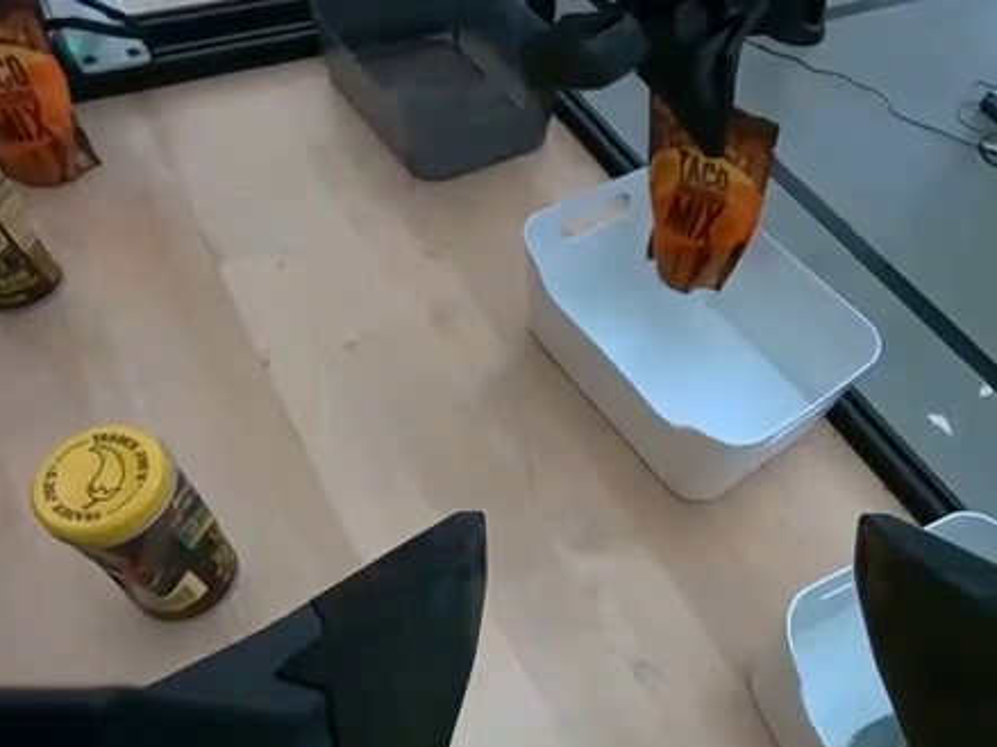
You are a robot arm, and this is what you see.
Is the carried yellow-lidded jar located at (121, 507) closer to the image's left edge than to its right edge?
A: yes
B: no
A: yes
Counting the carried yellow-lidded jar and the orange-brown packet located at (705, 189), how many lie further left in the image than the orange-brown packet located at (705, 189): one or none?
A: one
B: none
A: one
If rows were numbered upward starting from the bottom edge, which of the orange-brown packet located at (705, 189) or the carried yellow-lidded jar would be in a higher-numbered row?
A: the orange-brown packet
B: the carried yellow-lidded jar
A: the orange-brown packet
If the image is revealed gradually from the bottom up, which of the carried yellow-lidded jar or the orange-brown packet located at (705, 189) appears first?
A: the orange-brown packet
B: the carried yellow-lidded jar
B: the carried yellow-lidded jar
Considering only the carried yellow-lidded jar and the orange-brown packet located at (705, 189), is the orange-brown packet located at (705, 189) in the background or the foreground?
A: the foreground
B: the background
B: the background
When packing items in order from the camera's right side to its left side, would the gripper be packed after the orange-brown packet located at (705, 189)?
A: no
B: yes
B: yes
